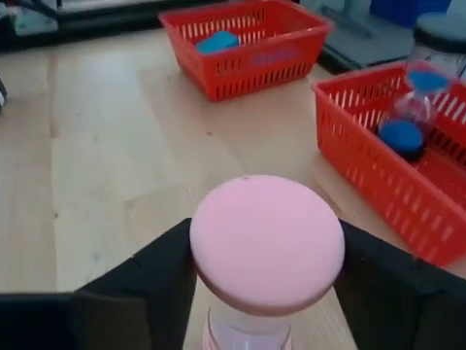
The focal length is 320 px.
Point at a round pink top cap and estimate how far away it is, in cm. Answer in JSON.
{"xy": [266, 234], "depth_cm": 8.5}
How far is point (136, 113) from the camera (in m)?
0.308
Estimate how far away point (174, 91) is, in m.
0.335
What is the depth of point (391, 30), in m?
2.534
